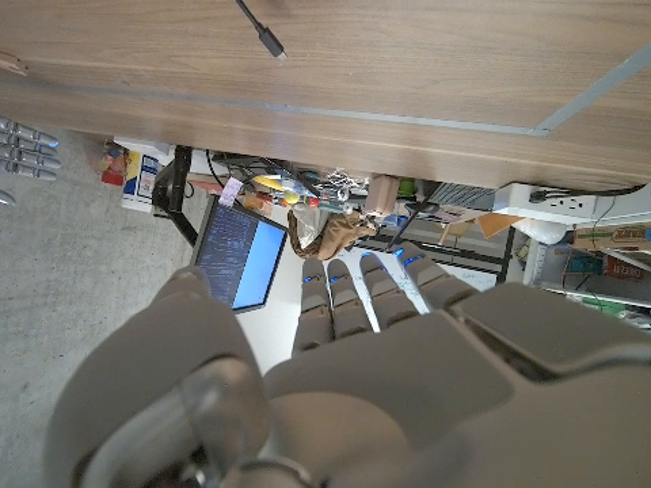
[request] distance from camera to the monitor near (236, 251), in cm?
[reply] approx. 101.7 cm
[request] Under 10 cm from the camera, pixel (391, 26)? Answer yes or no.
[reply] no
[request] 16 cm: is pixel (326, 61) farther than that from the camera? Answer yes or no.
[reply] yes
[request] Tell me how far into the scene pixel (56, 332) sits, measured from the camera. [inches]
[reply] approx. 41.2 in
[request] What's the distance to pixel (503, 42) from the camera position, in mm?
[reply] approx. 282 mm
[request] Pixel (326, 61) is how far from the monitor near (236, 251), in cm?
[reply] approx. 77.2 cm
